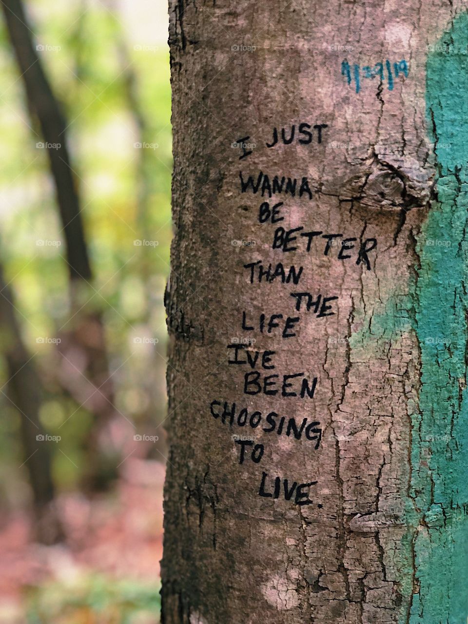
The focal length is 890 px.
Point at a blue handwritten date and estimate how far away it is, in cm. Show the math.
Pixel: (374, 72)
Edge pixels: (341, 75), (409, 71)
Span in the image = √((409 - 341)² + (75 - 71)²) = 68 px
Real span ≈ 6.3 cm
Distance from the camera = focal length · real span / span in the image = 890 · 6.3 / 68 = 82.5 cm
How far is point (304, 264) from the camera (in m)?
0.860
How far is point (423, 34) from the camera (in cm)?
84.1
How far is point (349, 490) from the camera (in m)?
0.873
